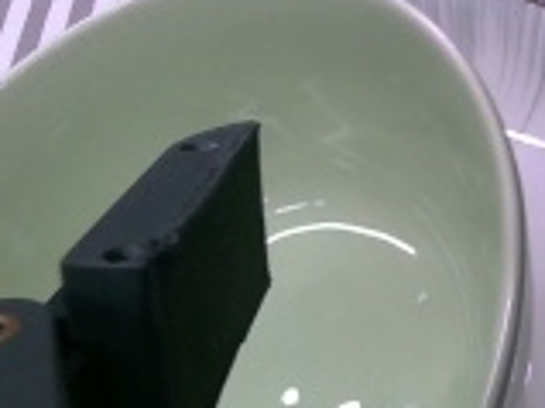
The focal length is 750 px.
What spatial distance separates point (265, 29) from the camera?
0.144 m

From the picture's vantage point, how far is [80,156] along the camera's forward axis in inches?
6.51

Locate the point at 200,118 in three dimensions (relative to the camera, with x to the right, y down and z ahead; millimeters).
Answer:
(-14, -18, 164)

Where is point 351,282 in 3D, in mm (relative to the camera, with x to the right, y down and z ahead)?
(18, 18, 171)

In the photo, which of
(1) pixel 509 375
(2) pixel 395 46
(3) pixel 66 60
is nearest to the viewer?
(1) pixel 509 375

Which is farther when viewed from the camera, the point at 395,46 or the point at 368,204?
the point at 368,204

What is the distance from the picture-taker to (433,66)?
113 millimetres

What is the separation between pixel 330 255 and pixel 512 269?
9.0 cm

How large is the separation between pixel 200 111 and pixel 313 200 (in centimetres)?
3.2

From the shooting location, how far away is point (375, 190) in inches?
6.34

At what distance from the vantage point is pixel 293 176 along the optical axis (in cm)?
17.2

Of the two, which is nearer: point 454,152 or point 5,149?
point 454,152

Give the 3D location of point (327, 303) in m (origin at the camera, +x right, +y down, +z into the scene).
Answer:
(0.013, 0.022, 0.173)

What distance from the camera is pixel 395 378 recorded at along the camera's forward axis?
6.30 inches

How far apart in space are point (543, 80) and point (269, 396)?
94mm

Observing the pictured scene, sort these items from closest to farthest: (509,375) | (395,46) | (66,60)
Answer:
(509,375), (395,46), (66,60)

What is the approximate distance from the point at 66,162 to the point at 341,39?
0.065 metres

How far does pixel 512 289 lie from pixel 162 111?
0.098m

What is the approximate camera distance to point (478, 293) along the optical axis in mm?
149

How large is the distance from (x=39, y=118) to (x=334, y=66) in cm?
6.0

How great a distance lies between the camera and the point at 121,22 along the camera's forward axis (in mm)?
151

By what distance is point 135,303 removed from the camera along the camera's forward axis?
0.242 feet

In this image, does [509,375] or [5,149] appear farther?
[5,149]
